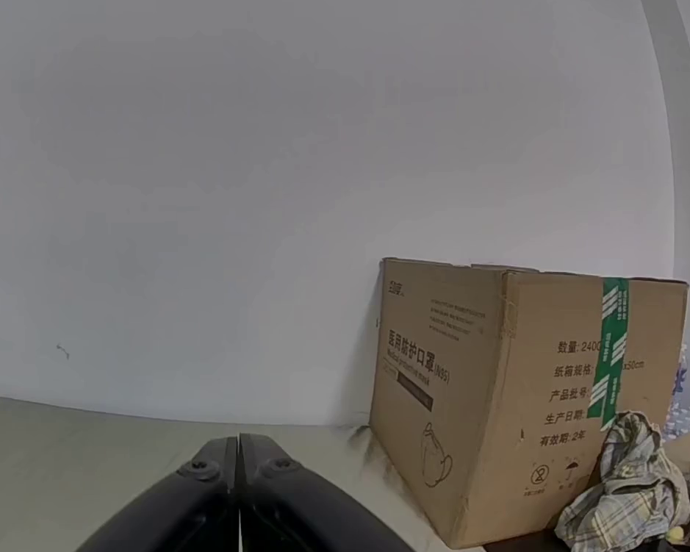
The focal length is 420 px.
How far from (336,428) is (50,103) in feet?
4.248

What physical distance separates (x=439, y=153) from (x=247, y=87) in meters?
0.601

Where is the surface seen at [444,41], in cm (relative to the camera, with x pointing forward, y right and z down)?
(121.9, 36.0, -74.7)

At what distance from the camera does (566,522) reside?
2.155ft

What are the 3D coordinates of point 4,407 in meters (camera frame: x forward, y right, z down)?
(0.880, -0.947, 0.401)

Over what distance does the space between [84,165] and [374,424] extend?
1.127 metres

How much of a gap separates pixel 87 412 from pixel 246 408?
0.468 meters

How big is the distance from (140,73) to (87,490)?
1.098 m

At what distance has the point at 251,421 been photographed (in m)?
1.149

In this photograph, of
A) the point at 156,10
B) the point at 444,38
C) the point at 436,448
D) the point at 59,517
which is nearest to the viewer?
the point at 59,517

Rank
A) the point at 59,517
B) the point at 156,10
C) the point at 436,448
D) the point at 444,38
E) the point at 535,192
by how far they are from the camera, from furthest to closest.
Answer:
the point at 535,192, the point at 444,38, the point at 156,10, the point at 436,448, the point at 59,517

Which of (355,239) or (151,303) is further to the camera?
(355,239)

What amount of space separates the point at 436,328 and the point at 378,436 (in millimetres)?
439

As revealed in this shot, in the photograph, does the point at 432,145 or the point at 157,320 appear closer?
the point at 157,320

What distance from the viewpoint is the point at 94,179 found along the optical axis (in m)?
1.000

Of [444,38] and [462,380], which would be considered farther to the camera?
[444,38]

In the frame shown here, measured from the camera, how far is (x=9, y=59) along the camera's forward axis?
89.1 centimetres

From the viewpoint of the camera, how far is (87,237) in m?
1.006

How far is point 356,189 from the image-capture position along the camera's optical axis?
1180mm

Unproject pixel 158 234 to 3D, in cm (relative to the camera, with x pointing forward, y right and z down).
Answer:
(105.6, -50.7, -11.5)

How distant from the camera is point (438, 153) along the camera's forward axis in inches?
48.52

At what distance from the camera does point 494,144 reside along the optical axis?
1.277 metres

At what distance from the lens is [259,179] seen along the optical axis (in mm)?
1113
